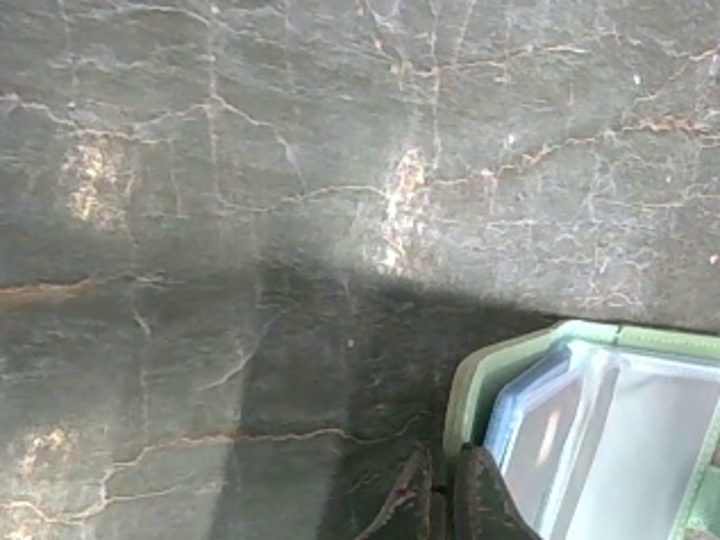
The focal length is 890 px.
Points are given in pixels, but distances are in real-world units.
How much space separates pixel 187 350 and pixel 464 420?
0.052m

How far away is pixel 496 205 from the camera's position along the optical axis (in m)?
0.195

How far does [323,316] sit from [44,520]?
0.063 meters

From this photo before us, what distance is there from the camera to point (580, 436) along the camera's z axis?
211 mm

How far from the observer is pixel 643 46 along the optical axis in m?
0.206

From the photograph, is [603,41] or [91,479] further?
[603,41]

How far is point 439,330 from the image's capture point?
0.641 feet

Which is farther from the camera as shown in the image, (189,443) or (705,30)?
(705,30)

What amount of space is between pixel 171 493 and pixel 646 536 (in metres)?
0.142

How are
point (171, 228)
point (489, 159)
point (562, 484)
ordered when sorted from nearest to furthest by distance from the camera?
1. point (171, 228)
2. point (489, 159)
3. point (562, 484)

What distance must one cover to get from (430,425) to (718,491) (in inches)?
4.52

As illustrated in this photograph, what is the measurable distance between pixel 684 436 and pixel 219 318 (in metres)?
0.141

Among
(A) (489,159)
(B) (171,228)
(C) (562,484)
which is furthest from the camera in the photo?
(C) (562,484)

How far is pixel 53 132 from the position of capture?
5.69 inches

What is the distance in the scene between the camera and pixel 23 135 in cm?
14.3

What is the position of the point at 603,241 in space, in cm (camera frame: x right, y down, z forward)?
(6.0, -0.7, 21.6)

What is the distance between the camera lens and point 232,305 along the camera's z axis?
168mm

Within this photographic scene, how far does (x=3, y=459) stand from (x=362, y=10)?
0.100 metres

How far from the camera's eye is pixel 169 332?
0.162 meters

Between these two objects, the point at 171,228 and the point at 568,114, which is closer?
the point at 171,228

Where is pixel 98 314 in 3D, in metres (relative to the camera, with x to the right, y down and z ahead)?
(-0.044, 0.008, 0.155)

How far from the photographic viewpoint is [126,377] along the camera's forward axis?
6.32 inches

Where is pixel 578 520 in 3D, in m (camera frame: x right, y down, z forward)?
(0.056, 0.065, 0.222)
